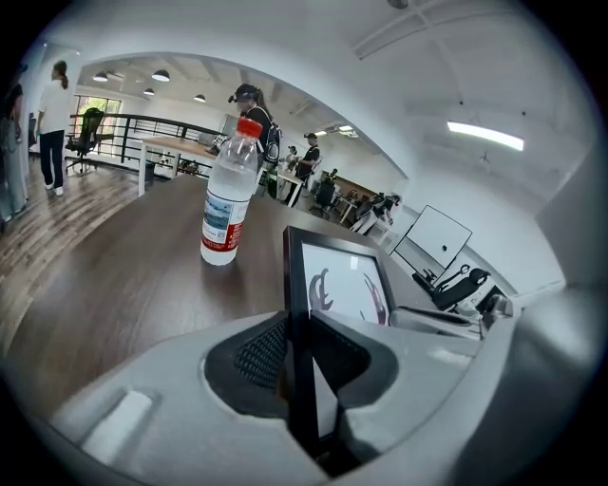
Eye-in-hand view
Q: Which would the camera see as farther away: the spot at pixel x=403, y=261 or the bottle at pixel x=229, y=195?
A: The spot at pixel x=403, y=261
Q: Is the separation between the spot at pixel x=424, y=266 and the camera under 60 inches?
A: No
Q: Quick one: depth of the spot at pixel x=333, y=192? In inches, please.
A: About 159.3 inches
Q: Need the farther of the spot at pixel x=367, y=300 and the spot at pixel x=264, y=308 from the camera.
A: The spot at pixel x=264, y=308
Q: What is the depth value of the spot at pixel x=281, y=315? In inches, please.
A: About 4.0 inches
